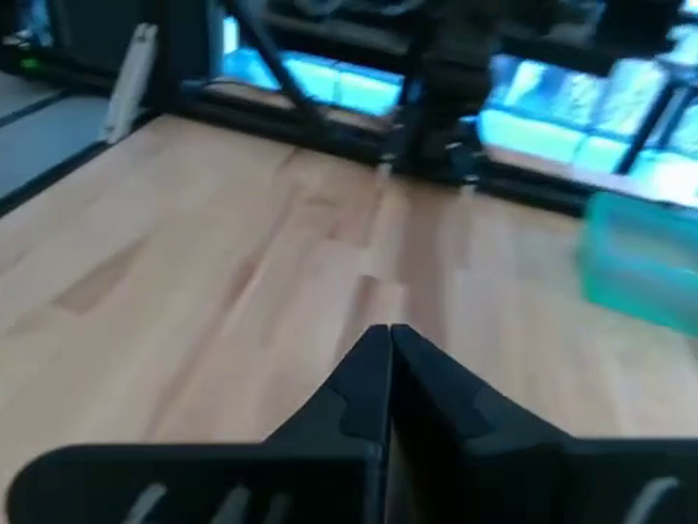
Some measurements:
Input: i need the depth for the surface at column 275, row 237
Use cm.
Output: 45.2 cm, roughly.
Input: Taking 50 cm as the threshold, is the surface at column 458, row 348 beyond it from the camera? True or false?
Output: False.
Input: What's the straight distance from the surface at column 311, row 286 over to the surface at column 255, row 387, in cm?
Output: approx 11.5 cm
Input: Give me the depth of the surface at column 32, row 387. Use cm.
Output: 28.8 cm from the camera.
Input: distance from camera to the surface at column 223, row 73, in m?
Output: Approximately 0.690 m.
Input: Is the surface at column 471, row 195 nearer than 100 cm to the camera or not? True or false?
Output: True.
